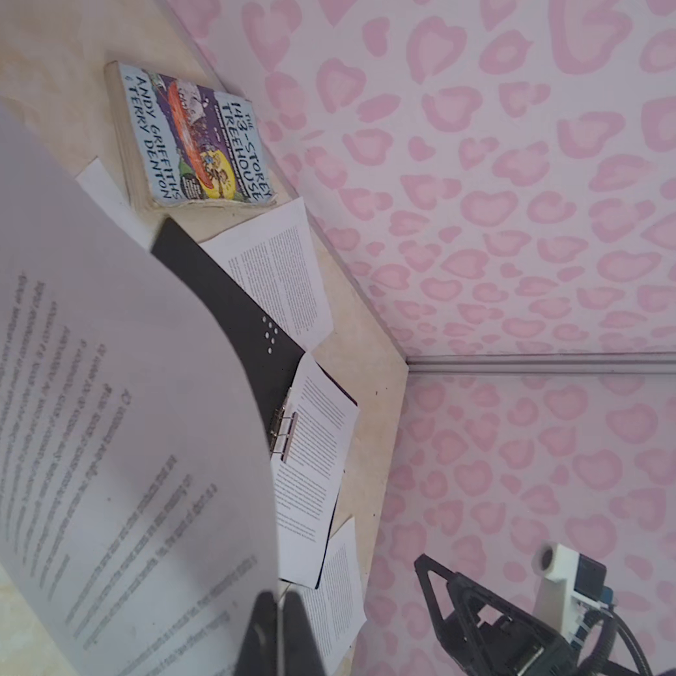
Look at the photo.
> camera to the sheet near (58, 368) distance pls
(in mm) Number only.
110
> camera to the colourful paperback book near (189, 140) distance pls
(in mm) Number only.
468
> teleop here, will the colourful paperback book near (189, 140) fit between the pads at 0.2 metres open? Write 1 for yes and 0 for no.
1
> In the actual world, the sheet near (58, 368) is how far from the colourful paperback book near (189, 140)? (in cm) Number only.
42.6
